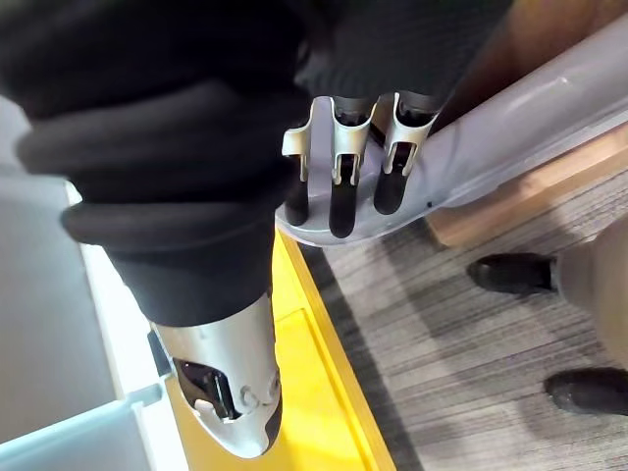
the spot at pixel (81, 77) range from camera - 4.0 cm
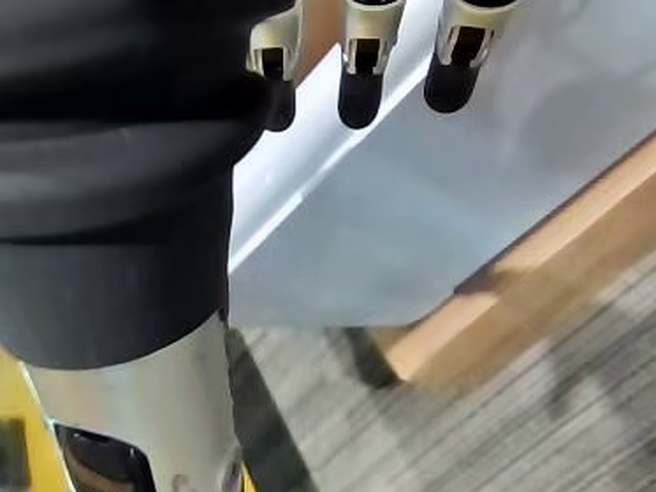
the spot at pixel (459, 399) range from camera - 65.6 cm
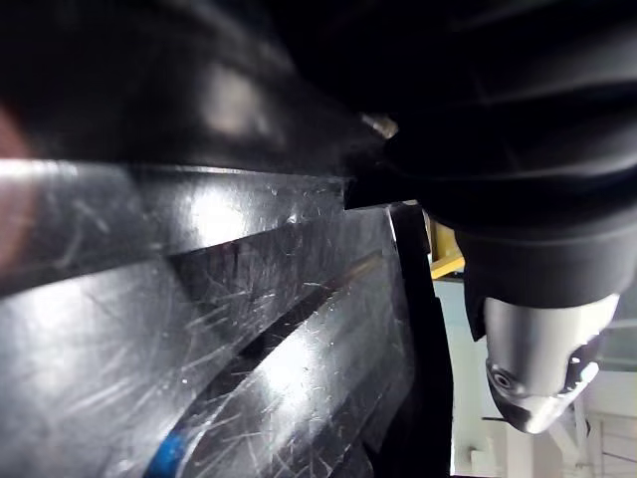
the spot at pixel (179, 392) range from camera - 8.9 cm
